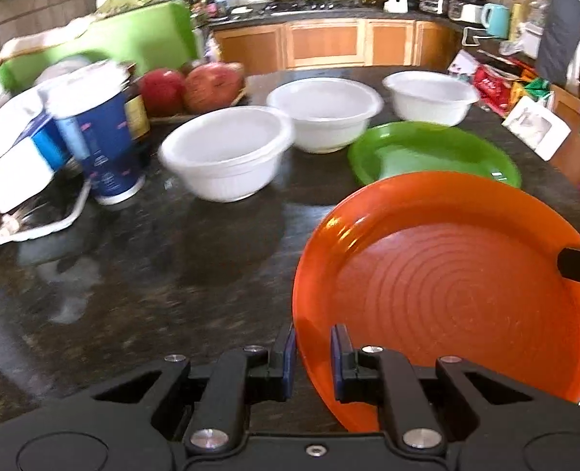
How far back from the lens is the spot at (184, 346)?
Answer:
Around 24.5 cm
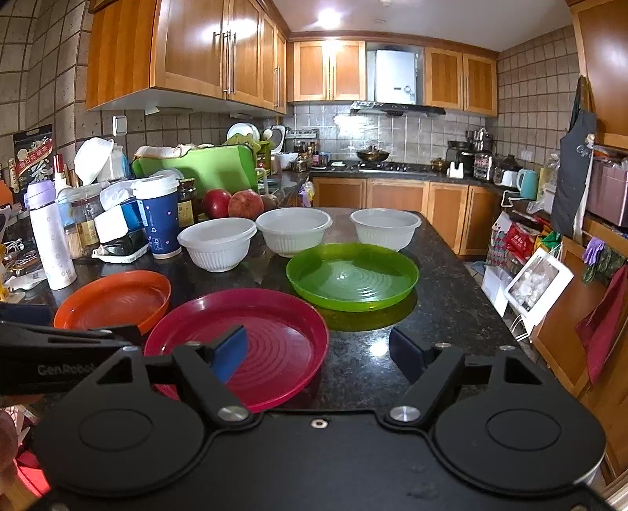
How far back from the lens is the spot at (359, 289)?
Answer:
Around 40.1 cm
